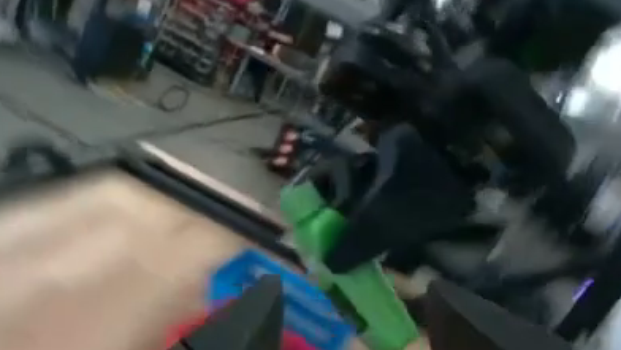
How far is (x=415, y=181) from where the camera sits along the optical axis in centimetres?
24.4

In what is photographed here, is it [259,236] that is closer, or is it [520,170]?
[520,170]

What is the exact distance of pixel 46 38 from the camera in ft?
12.35

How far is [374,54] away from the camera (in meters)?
0.27

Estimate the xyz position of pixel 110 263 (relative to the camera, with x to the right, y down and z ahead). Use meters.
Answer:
(-0.230, 0.102, 0.582)

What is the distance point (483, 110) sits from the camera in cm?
24.9

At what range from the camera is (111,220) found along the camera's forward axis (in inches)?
26.59

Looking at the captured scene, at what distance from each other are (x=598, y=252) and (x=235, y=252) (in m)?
0.56

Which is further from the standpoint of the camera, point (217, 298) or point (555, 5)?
point (217, 298)

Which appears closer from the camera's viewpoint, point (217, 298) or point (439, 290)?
point (439, 290)

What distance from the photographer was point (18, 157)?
0.74m

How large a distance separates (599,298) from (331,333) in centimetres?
50.6

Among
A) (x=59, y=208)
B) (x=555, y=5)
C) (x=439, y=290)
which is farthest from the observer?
(x=59, y=208)

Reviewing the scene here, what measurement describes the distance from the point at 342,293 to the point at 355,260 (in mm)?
21

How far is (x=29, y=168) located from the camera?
2.362ft

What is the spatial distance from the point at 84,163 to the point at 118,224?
181 millimetres

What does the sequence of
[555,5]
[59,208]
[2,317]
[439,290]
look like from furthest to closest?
[59,208] > [2,317] > [555,5] > [439,290]

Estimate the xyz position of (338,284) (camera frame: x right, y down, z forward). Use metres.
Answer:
(0.014, 0.055, 0.255)

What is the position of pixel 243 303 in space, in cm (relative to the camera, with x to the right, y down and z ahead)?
(-1.2, 2.2, 8.8)

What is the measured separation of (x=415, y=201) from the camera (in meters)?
0.24

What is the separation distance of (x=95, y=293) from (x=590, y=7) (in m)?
0.49

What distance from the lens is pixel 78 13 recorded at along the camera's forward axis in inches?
147.41

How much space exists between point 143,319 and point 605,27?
45.9 cm
